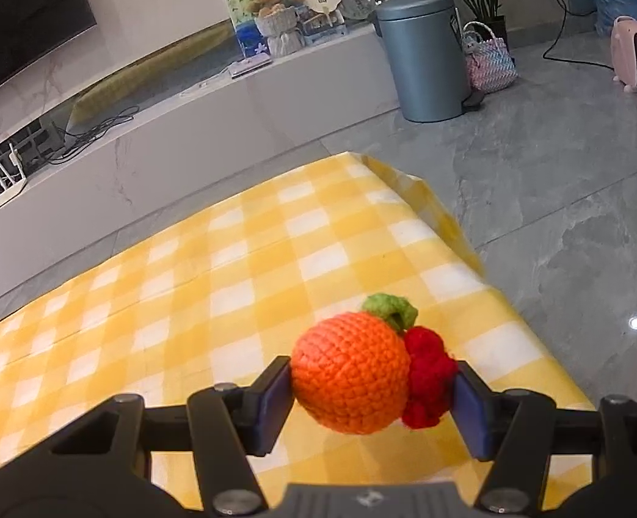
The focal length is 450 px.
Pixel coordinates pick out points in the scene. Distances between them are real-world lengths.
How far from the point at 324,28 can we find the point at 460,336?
4.684ft

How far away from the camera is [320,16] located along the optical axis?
1.357 metres

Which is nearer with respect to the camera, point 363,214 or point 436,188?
point 363,214

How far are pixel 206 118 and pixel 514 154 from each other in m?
0.897

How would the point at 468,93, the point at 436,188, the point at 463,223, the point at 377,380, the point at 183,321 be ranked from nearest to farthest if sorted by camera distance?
the point at 377,380 < the point at 183,321 < the point at 463,223 < the point at 436,188 < the point at 468,93

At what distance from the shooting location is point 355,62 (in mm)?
1335

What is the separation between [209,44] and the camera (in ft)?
4.702

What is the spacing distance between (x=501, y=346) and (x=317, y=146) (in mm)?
1289

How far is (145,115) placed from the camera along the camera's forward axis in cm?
137.7

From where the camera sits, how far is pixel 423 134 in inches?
48.30

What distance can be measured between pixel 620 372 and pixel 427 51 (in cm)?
100.3

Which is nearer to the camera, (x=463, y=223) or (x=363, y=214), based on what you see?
(x=363, y=214)

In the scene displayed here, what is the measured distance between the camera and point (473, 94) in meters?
1.297

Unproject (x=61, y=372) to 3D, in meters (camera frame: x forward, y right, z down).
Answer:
(0.251, -0.165, 0.070)

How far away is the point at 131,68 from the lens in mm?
1408

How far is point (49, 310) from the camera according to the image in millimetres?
325

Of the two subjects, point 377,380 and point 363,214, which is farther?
point 363,214

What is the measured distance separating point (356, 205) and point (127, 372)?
0.548 ft

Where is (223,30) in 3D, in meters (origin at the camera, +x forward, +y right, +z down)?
(1.418, -0.345, -0.781)

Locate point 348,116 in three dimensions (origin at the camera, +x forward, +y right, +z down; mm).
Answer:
(1425, 90, -458)

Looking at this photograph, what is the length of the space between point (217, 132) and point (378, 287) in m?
1.268

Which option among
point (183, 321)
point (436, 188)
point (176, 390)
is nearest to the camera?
point (176, 390)

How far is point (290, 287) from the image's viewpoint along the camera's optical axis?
23.6 cm
